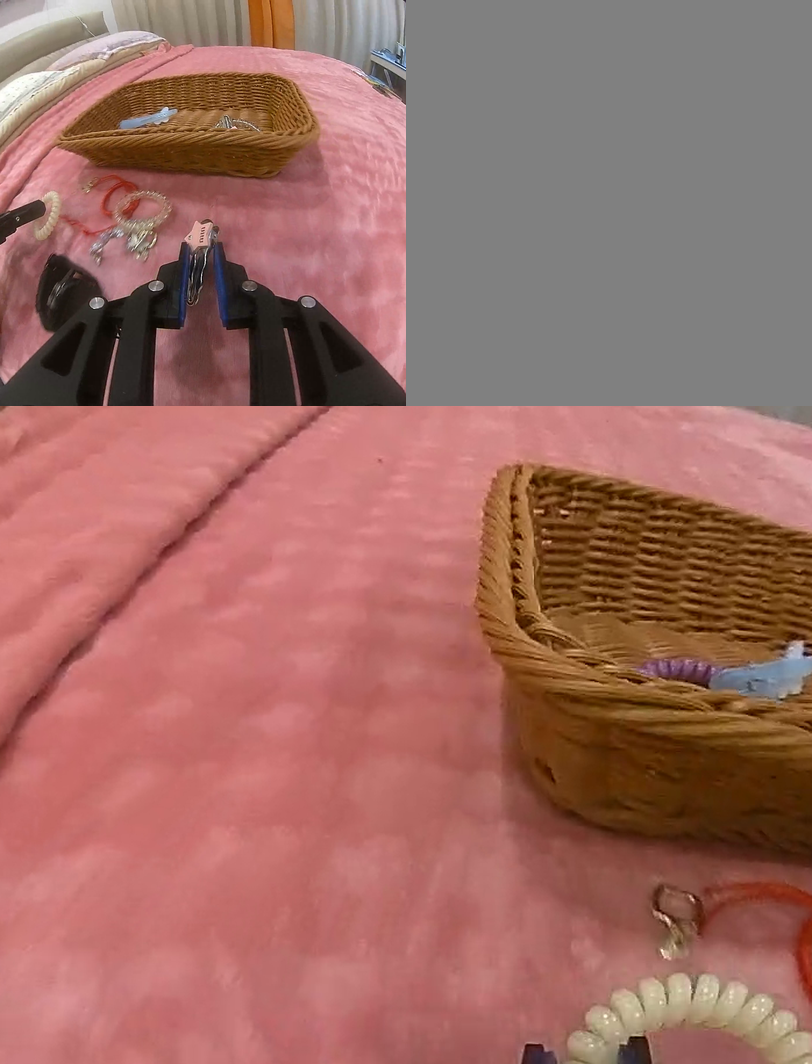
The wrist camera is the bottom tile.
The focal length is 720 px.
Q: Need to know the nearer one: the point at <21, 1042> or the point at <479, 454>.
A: the point at <21, 1042>
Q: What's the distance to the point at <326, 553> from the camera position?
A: around 32.9 cm
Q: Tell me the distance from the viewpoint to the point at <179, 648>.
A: around 25.3 cm
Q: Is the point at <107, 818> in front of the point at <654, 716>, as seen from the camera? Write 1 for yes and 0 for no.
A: 0
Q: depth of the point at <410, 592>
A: around 30.2 cm
